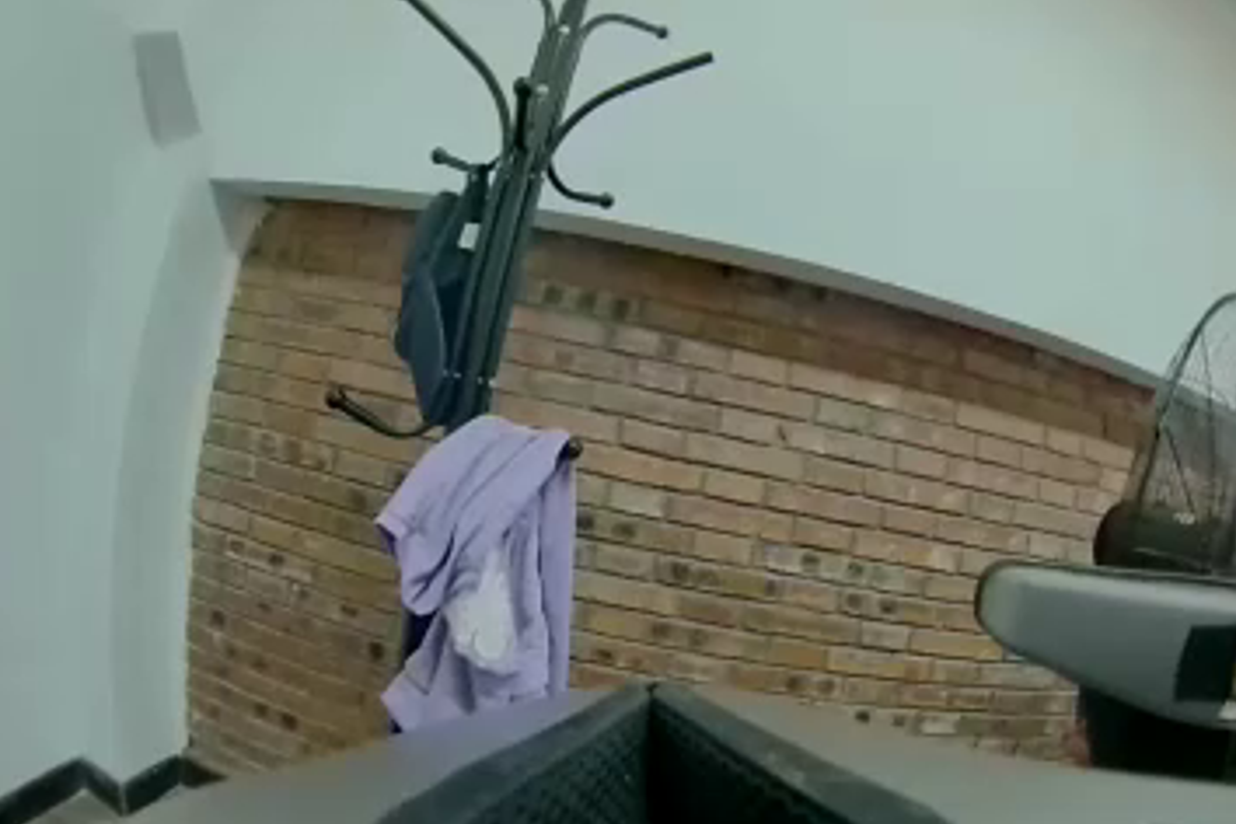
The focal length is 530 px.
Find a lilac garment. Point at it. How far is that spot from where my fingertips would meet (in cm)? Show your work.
Where the fingertips would meet: at (668, 677), depth: about 11.0 cm
Lilac garment: at (490, 494), depth: about 46.2 cm
Forward = object depth - fingertip depth = 46.2 - 11.0 = 35.2 cm
Right of the fingertips: about -13.5 cm
Down from the fingertips: about 0.0 cm
Total distance = sqrt(forward^2 + right^2 + down^2) = sqrt(35.2^2 + (-13.5)^2 + 0.0^2) = 37.7 cm
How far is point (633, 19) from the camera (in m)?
0.629
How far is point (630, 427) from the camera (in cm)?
95.8
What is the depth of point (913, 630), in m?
0.935
